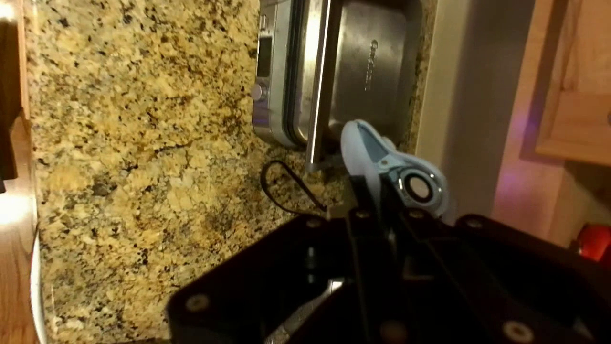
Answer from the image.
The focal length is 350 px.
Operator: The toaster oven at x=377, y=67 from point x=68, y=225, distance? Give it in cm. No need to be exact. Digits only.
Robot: 55
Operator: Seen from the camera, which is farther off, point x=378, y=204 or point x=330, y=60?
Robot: point x=330, y=60
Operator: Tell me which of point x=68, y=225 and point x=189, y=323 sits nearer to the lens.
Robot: point x=189, y=323
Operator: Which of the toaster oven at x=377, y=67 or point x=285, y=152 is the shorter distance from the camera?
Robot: toaster oven at x=377, y=67
